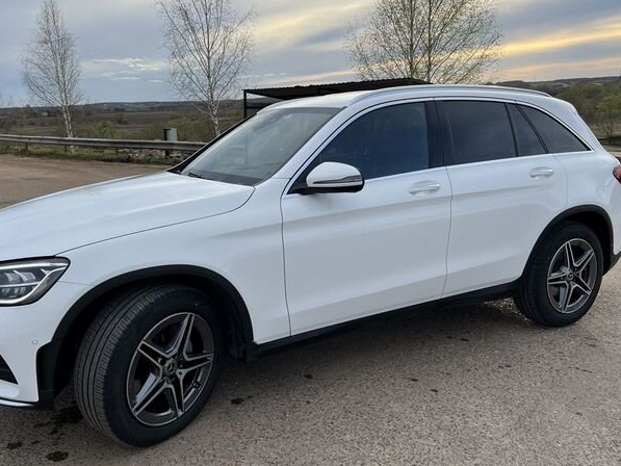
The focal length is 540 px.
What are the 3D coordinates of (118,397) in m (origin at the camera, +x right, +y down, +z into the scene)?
(-0.92, 0.79, 2.55)

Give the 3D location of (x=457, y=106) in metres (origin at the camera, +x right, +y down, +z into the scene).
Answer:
(1.01, -0.88, 3.82)

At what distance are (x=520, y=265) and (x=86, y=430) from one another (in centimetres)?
309

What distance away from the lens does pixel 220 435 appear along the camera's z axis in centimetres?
288

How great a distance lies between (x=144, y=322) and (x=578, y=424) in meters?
2.36

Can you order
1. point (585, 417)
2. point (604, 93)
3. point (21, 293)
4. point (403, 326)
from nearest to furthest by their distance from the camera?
1. point (21, 293)
2. point (585, 417)
3. point (403, 326)
4. point (604, 93)

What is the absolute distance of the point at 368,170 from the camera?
3.35 metres

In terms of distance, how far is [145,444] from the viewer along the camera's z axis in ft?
8.91

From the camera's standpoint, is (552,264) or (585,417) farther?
(552,264)

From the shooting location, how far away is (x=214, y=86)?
20176mm

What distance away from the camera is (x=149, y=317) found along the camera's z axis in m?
2.61

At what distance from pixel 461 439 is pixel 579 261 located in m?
2.16

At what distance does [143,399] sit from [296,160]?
1.54 m

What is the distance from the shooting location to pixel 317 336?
3.18 metres

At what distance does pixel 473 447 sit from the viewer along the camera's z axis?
278 cm

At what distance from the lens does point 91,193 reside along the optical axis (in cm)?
331

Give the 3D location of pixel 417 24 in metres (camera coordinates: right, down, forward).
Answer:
(4.13, -8.06, 21.21)

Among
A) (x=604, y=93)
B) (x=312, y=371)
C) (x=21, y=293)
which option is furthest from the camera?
(x=604, y=93)

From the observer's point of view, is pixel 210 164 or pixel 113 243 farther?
pixel 210 164

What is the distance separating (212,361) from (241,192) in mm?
939

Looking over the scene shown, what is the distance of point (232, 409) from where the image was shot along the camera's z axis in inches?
124

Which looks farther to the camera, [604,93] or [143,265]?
[604,93]

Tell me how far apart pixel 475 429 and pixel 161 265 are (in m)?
1.86
